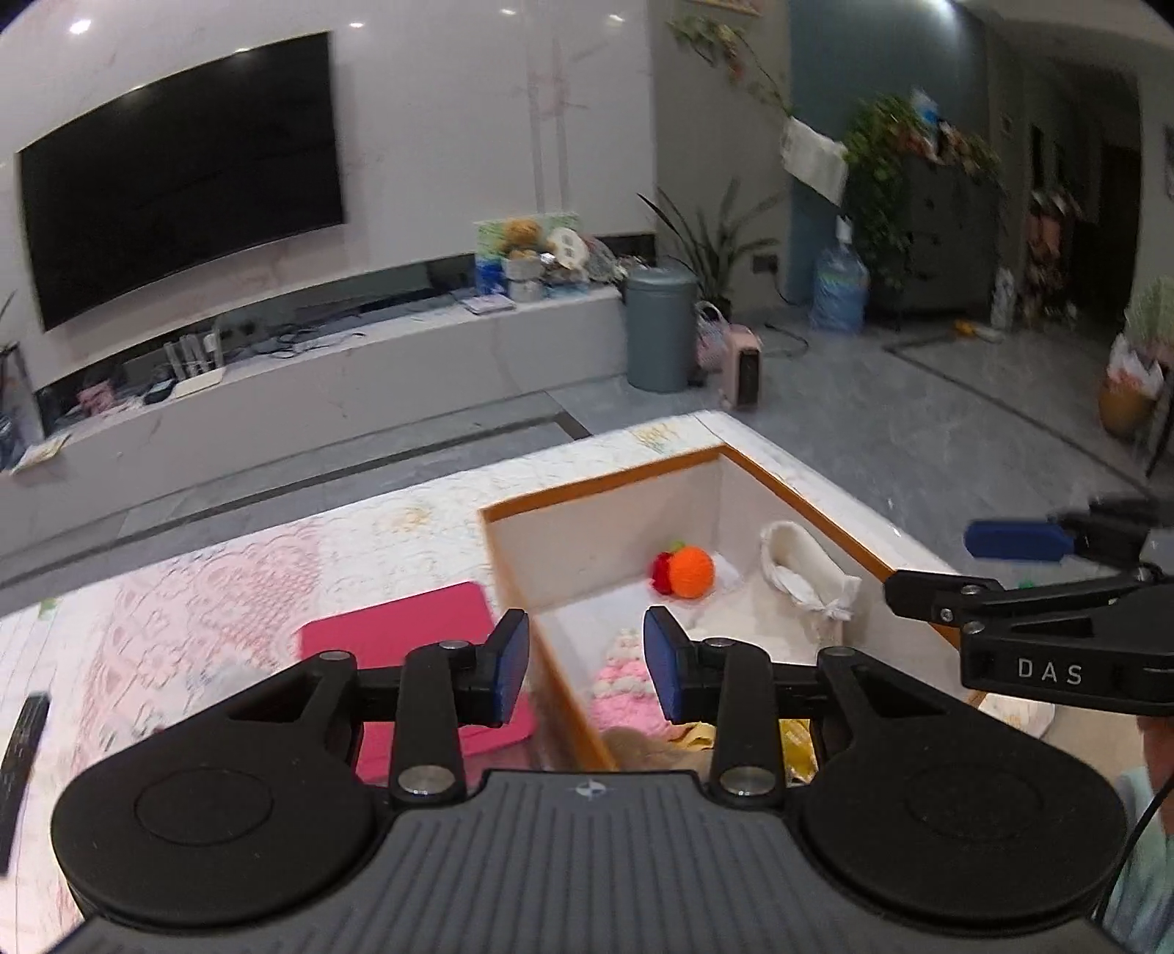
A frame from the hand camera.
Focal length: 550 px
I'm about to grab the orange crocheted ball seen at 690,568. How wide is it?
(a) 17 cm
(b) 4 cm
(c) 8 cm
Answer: b
